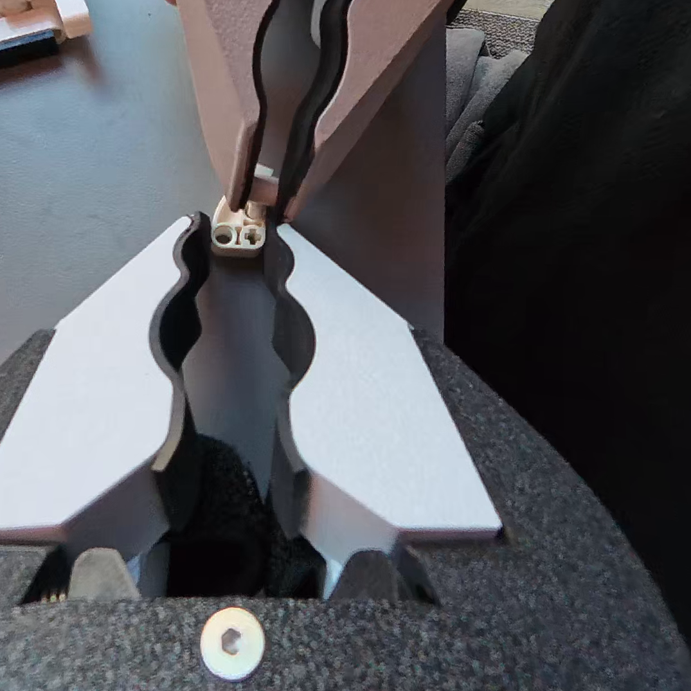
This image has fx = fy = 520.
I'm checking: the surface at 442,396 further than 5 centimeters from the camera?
Yes
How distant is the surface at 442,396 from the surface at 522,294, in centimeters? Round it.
Around 15 centimeters, point to point.
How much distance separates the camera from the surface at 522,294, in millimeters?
I'd estimate 224 millimeters.
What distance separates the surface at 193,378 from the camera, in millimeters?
138 millimeters from the camera.
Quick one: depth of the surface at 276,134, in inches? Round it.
Maybe 6 inches.
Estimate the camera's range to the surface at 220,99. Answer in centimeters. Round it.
The depth is 11 centimeters.
